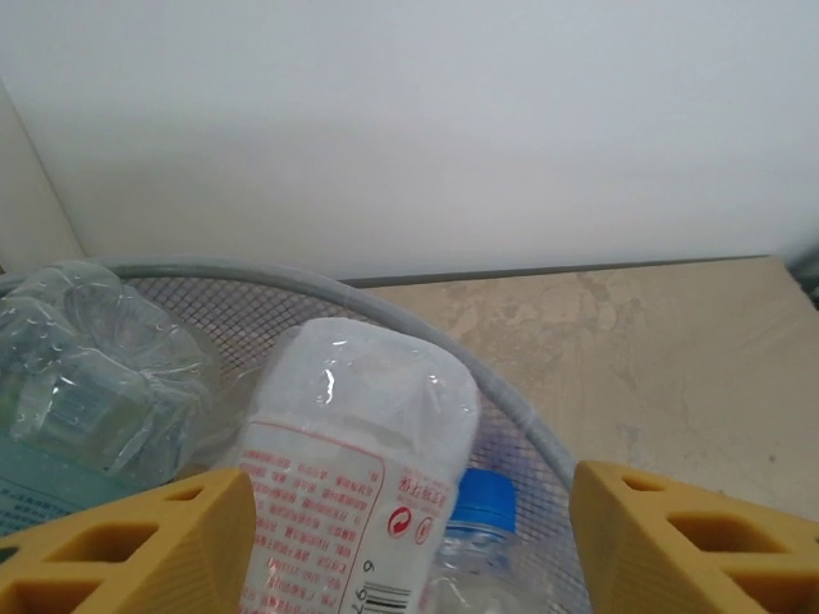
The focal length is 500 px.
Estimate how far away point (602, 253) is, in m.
0.594
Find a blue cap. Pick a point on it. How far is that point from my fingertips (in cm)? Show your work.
Where the fingertips would meet: pixel (408, 485), depth ≈ 9.4 cm
Blue cap: pixel (481, 502), depth ≈ 14.9 cm
Forward = object depth - fingertip depth = 14.9 - 9.4 = 5.5 cm
Right of the fingertips ≈ 2.2 cm
Down from the fingertips ≈ 2.5 cm
Distance = √(forward² + right² + down²) = √(5.5² + 2.2² + 2.5²) = 6.4 cm
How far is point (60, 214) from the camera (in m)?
0.372
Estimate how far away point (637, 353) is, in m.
0.550
